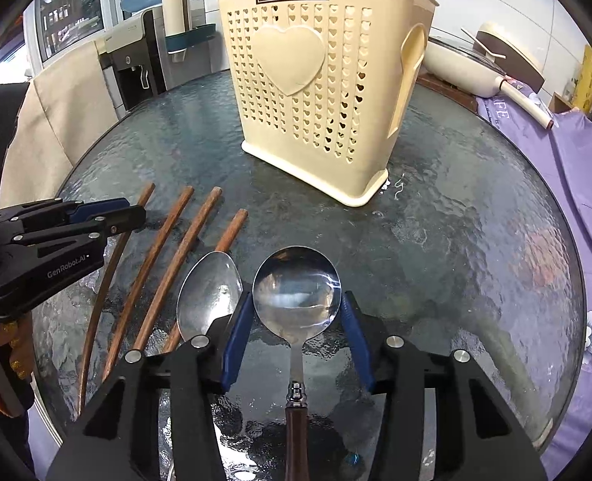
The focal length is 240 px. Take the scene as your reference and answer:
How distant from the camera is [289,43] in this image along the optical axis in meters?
0.101

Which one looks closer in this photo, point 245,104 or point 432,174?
point 245,104

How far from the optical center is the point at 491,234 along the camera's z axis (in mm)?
159

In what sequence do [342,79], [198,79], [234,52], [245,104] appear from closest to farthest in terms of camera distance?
[342,79]
[234,52]
[245,104]
[198,79]

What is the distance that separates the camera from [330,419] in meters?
0.094

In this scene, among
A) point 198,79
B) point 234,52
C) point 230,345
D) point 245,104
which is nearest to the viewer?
point 230,345

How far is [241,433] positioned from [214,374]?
6.1cm

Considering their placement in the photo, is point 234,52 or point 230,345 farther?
point 234,52

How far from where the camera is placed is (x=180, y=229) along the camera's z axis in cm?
16.1

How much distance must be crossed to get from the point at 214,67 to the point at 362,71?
95.7cm

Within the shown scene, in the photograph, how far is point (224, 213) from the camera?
0.554 feet

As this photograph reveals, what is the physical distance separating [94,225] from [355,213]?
0.573 ft

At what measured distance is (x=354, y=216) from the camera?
167 mm

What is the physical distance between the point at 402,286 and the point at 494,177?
22.4 cm

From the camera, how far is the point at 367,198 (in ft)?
0.558

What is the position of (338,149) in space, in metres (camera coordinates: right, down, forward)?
(0.027, -0.059, 0.144)

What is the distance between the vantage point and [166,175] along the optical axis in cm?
19.9

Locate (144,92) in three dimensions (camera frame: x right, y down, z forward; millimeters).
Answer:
(-588, -571, 635)

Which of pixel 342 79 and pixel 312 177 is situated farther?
pixel 312 177

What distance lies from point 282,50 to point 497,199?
0.253 meters

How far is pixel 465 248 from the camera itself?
151 mm

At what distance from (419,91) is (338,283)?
476 mm

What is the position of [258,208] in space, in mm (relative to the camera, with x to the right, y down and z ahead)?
(-27, -23, 171)
